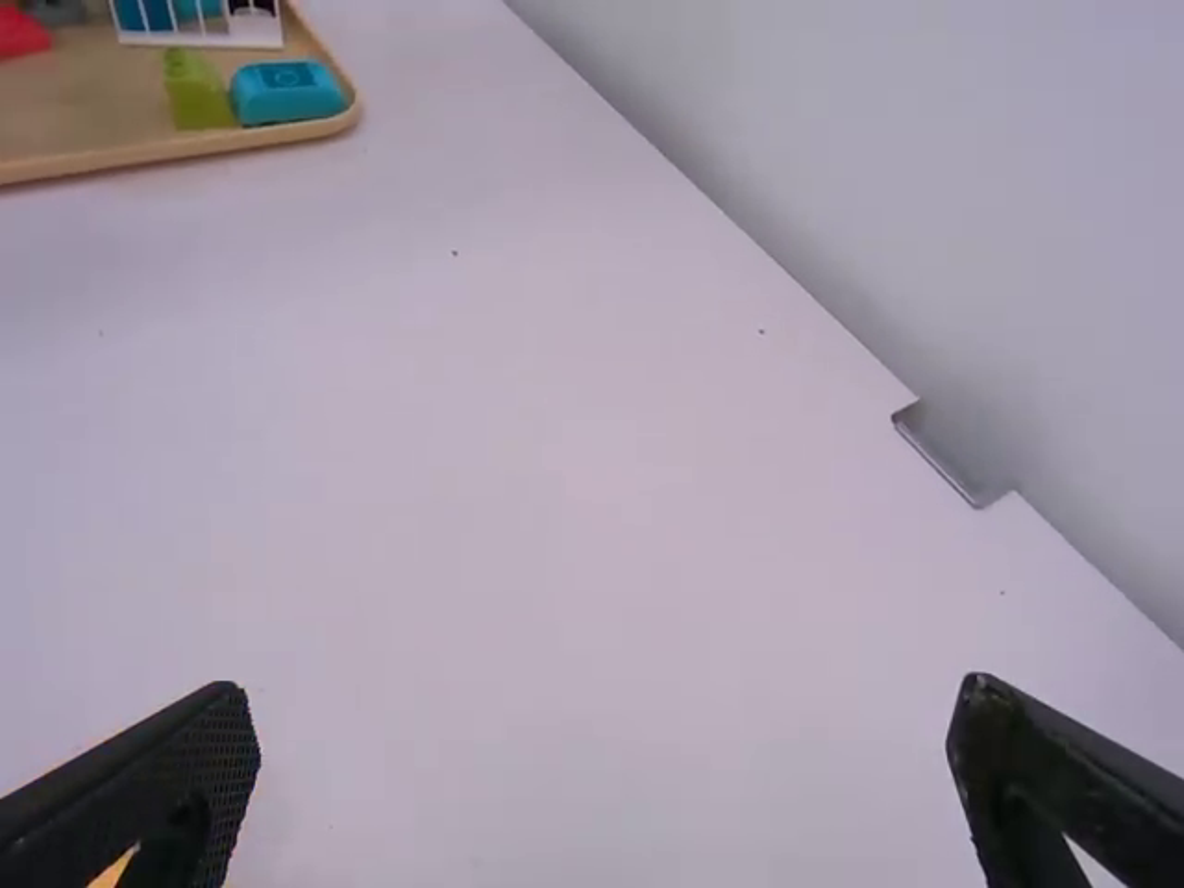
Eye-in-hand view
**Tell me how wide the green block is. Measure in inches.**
Around 1.3 inches, I'd say.

